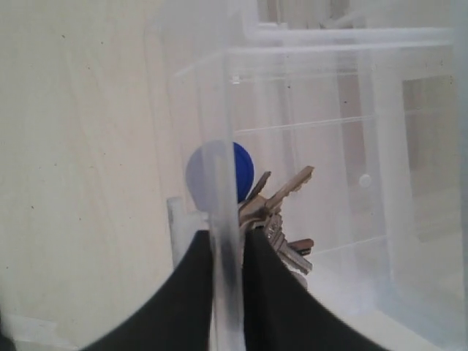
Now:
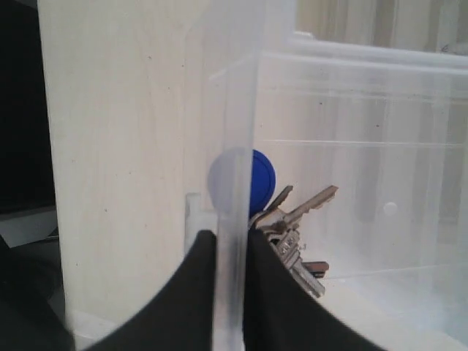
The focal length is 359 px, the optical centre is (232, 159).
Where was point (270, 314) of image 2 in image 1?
on the gripper
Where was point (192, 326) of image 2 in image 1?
on the gripper
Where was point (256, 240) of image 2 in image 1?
on the gripper
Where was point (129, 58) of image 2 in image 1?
[22, 38]
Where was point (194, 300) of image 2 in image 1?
on the gripper
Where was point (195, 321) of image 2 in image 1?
on the gripper
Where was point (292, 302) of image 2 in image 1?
on the gripper
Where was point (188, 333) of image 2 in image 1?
on the gripper
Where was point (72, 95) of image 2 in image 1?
out of view
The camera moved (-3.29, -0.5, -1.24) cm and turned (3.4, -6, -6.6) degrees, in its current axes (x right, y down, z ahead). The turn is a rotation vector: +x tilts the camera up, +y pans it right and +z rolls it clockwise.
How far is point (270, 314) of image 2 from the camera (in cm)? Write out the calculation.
Same point in image 1: it moves with the camera, so can't triangulate
Depth by eye: about 7.2 cm
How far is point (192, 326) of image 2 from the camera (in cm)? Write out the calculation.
Same point in image 1: it moves with the camera, so can't triangulate
Depth by eye: about 6.7 cm
